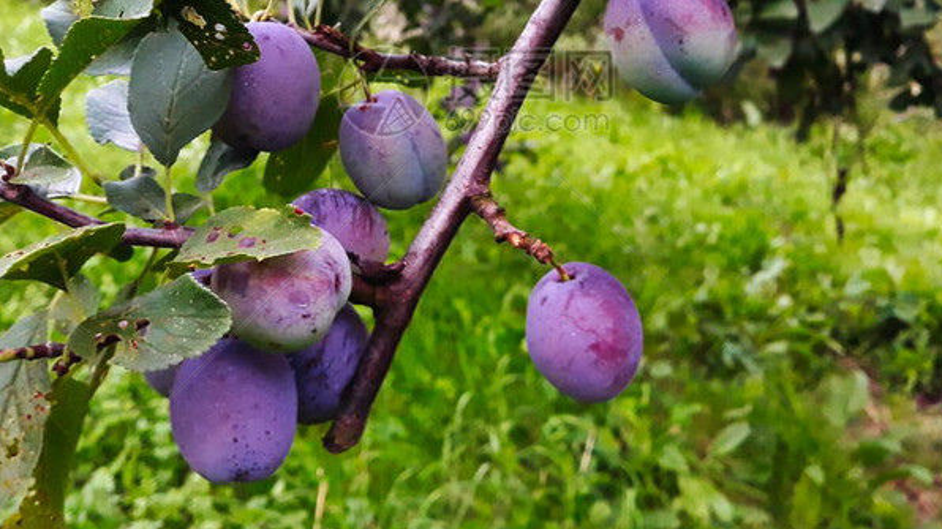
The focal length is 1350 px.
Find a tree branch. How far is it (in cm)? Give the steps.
Location: (395, 60)
Endpoints: (297, 32), (495, 76)
Size in the image = √((495 - 297)² + (76 - 32)²) = 203 px
Actual size ≈ 6.7 cm
Distance = focal length × actual size / size in the image = 1350 × 6.7 / 203 = 44.6 cm
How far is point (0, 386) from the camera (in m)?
0.364
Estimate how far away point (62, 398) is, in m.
0.361
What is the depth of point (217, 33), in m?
0.344
